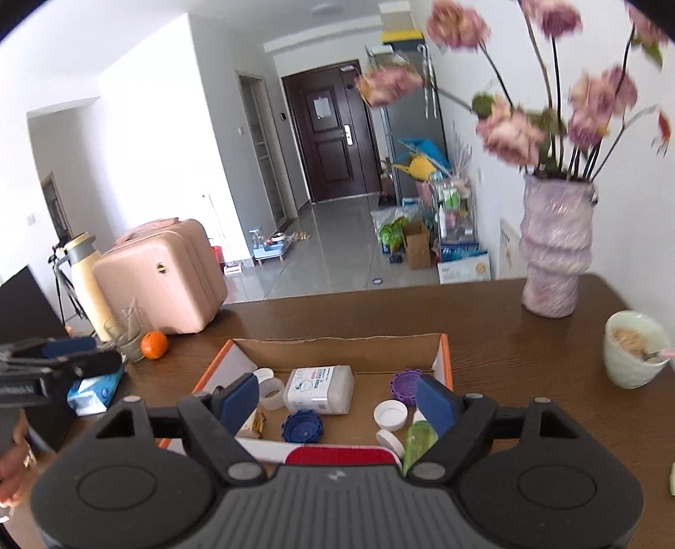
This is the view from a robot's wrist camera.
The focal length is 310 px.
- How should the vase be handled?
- Hold it steadily around its body and keep it upright so the flowers don't tip it over.
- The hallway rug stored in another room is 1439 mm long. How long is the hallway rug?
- The hallway rug is 1439 mm long.
- Hey, which is nearer the camera, the orange near (154, 344) or the purple cap near (405, 382)? Answer in JSON.
- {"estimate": "purple cap"}
- Looking at this photo, what's the depth of the spot at (155, 163), in meters? Answer in JSON.
- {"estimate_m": 2.439}
- Looking at this photo, is the tissue pack near (93, 391) farther from the camera than the white label near (319, 390)? Answer in JSON.
- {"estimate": true}
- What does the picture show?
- A gripper faces an open box of caps and containers on a brown table, with a vase of flowers, a pink case and an orange nearby and a hallway leading to a dark door behind.
- dist the green bottle near (418, 444) to the blue cap near (302, 425), in meters? Answer in JSON.
- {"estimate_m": 0.145}
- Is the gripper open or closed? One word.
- Open
